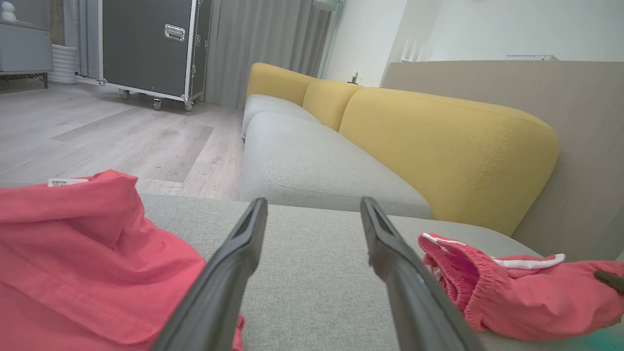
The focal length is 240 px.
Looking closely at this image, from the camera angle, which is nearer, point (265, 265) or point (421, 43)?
point (265, 265)

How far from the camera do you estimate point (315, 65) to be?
11.041 ft

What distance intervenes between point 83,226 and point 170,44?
243.9 centimetres

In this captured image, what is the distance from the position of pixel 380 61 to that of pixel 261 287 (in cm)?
201.4

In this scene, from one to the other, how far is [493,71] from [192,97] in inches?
96.88

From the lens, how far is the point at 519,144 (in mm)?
653

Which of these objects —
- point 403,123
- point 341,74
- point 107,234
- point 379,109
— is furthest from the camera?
point 341,74

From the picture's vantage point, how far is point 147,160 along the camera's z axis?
4.042 ft

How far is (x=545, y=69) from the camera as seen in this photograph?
81.1 centimetres

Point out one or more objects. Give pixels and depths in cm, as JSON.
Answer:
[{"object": "dark wheeled flight case", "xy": [146, 43], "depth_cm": 192.7}, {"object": "yellow backrest", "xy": [438, 146], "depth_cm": 82.8}, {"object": "wood floor", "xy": [97, 141], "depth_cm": 126.8}]

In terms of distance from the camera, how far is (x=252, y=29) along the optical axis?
299.9 centimetres

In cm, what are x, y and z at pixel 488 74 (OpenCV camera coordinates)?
(77.4, -49.3, 101.5)

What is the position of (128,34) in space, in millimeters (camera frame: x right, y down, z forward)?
(-1499, -1243, 1867)

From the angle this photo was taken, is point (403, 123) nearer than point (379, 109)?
Yes

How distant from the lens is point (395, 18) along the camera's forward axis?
5.642 feet

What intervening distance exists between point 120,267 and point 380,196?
0.629 m

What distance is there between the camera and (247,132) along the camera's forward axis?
1.317 meters

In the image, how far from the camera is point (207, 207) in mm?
339
